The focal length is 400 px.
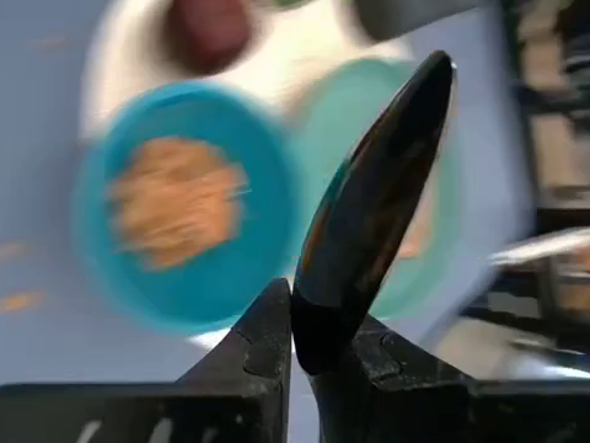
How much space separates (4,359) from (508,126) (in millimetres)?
768

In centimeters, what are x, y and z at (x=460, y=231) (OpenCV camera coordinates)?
(25.6, 1.7, 63.8)

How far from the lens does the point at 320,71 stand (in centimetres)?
41.8

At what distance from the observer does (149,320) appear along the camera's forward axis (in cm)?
23.0

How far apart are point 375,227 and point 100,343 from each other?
27.5 cm

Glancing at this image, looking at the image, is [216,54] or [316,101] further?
[316,101]

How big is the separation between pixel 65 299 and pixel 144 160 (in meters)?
0.111

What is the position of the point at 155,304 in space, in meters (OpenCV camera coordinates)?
(-0.091, 0.054, 0.252)

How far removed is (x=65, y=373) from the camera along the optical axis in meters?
0.262

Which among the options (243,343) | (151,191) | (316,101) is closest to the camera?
(243,343)

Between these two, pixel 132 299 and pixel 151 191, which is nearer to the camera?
pixel 132 299

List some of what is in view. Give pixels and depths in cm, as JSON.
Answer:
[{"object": "metal spoon", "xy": [379, 196], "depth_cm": 6.9}]

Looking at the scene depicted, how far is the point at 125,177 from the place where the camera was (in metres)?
0.262

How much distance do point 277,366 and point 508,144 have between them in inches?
30.44

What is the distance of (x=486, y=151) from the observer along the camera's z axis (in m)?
0.673

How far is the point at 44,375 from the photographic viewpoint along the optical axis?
0.831 feet

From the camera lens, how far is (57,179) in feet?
0.847

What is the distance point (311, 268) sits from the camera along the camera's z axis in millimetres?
78
